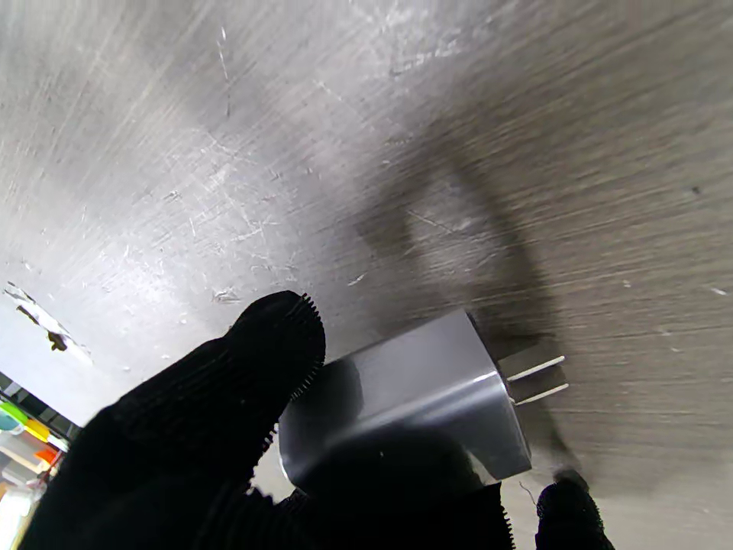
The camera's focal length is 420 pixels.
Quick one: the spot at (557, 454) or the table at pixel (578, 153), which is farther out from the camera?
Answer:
The spot at (557, 454) is the farther one.
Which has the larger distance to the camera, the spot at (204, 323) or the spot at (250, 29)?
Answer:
The spot at (204, 323) is the more distant one.
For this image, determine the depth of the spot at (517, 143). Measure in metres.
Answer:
The depth is 0.074m.
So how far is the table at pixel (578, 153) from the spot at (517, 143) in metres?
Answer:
Straight line: 0.010m.
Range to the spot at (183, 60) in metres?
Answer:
It's about 0.095m away.
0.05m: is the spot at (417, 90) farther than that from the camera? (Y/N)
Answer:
Y
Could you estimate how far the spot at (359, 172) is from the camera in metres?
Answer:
Maybe 0.094m.
